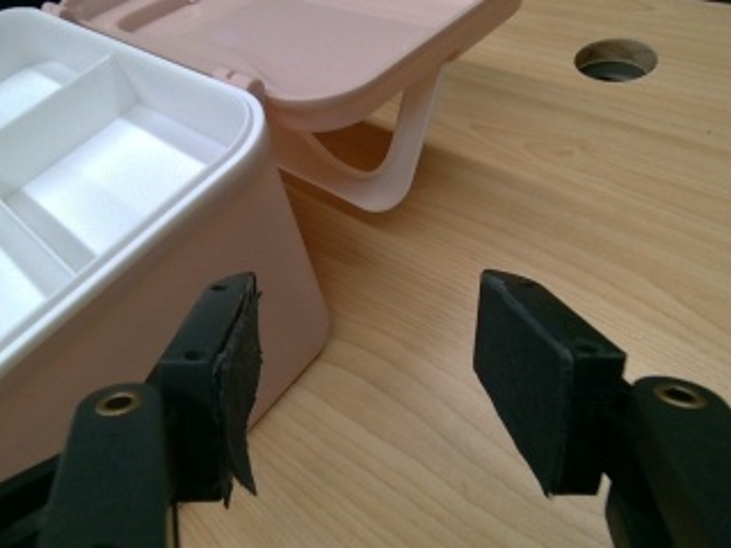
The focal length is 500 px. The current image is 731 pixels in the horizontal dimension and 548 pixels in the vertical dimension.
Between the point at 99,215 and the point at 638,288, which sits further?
the point at 638,288

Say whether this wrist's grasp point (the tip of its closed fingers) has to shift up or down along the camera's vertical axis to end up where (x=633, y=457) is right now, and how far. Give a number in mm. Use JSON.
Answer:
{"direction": "down", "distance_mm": 18}

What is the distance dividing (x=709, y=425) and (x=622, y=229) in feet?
0.74

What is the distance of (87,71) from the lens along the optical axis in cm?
19.9

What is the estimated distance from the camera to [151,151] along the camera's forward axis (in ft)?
0.64

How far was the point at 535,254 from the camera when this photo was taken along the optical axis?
26.6 centimetres

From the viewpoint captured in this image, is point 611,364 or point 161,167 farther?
point 161,167

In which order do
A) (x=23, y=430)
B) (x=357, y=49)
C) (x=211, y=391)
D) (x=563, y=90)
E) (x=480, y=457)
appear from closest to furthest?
(x=211, y=391)
(x=23, y=430)
(x=480, y=457)
(x=357, y=49)
(x=563, y=90)

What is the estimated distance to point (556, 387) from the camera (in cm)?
7.5

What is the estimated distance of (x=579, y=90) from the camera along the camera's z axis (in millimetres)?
335

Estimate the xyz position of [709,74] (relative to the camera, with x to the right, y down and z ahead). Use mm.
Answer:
(213, -124, 324)

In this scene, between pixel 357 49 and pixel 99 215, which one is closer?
pixel 99 215

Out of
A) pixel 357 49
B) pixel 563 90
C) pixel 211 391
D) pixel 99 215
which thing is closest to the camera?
pixel 211 391

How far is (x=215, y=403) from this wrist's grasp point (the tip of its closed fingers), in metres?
0.05

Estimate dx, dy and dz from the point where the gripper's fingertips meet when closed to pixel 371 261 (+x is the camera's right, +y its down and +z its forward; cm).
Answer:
(0.2, -1.3, 16.6)

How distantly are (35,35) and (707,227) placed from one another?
1.173 feet

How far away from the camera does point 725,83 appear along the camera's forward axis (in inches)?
12.48

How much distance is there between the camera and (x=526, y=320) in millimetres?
83

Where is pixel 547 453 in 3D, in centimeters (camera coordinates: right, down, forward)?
(2.8, 2.7, 7.8)

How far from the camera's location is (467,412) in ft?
0.73

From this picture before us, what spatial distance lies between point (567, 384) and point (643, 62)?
13.89 inches

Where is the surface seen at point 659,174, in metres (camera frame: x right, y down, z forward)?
(0.161, -0.055, 0.284)

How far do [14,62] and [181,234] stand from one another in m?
0.20

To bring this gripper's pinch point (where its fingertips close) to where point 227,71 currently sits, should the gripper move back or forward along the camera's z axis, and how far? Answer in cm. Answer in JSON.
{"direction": "forward", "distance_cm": 6.1}

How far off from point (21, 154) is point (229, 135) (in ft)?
0.29

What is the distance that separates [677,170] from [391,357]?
0.19 metres

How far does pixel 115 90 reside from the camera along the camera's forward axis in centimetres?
20.9
